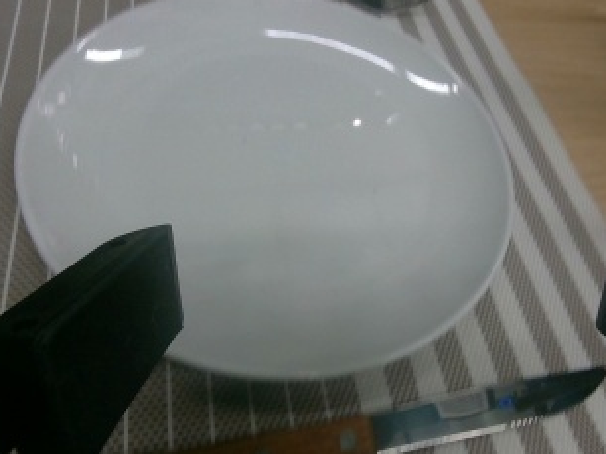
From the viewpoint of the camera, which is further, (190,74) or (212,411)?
(190,74)

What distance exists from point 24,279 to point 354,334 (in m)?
0.12

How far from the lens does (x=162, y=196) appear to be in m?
0.18

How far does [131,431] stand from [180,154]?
11.1 cm

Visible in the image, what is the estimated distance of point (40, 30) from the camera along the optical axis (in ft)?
0.74

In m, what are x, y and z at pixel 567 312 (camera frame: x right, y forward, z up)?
(0.118, 0.178, -0.038)

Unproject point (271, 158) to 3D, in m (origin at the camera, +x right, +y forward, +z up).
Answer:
(-0.014, 0.200, 0.031)

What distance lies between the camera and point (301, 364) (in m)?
0.14

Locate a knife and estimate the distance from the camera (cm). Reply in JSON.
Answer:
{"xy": [405, 431], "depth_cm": 14.4}

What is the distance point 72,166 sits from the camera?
0.583 feet

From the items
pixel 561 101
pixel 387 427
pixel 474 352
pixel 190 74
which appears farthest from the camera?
pixel 561 101

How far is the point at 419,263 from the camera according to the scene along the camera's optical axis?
0.582 ft

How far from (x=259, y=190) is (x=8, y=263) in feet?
0.31

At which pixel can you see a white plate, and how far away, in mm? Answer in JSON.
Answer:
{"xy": [257, 178], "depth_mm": 194}

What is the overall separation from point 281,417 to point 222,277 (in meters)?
0.06

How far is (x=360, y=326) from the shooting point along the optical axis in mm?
155

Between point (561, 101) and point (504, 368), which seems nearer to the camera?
point (504, 368)

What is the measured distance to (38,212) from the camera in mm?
157

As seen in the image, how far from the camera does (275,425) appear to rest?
5.72 inches
